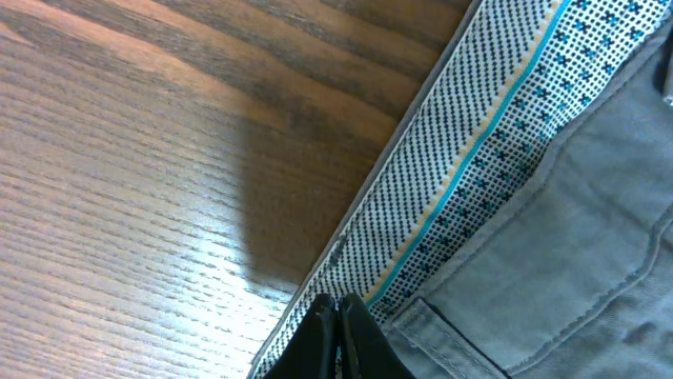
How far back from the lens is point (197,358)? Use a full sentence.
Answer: The distance from the camera to point (197,358) comes out to 0.120 m.
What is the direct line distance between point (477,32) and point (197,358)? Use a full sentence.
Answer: A string stretched from point (477,32) to point (197,358) would measure 0.139 m.
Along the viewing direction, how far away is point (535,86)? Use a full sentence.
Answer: The camera is separated from point (535,86) by 0.098 m.
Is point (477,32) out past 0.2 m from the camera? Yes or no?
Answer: no
